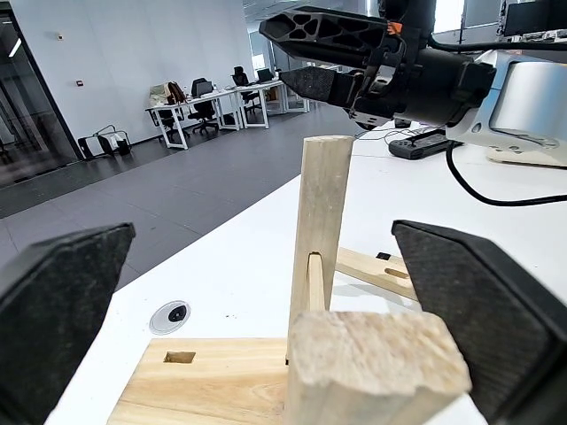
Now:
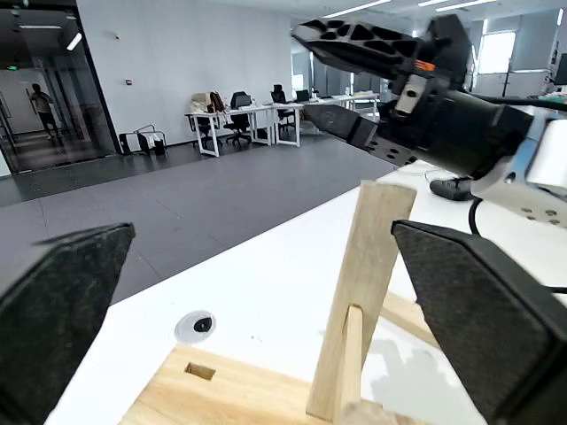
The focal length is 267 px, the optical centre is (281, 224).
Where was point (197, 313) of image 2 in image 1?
[170, 304]
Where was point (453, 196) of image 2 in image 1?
[410, 154]
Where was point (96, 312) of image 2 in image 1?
on the gripper
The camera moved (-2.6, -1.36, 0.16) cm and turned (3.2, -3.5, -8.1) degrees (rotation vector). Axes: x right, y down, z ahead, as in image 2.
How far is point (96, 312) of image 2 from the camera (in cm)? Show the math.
In image 1: it moves with the camera, so can't triangulate
Estimated depth ≈ 7.5 cm
